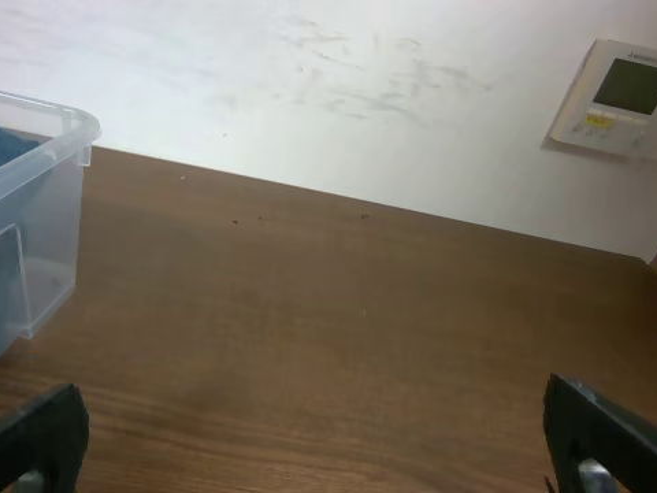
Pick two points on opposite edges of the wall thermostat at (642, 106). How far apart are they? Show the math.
True size ≈ 13.2 cm
Edges: (631, 156), (655, 51)
Apparent size = √((655 - 631)² + (156 - 51)²) = 108 px
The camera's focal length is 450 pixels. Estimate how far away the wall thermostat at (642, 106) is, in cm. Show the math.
Distance from the camera = focal length × true size / apparent size = 450 × 13.2 / 108 = 55.0 cm
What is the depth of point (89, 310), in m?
0.34
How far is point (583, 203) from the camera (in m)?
0.64
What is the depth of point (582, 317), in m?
0.49
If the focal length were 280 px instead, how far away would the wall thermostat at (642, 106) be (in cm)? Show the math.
Distance from the camera = focal length × true size / apparent size = 280 × 13.2 / 108 = 34.2 cm
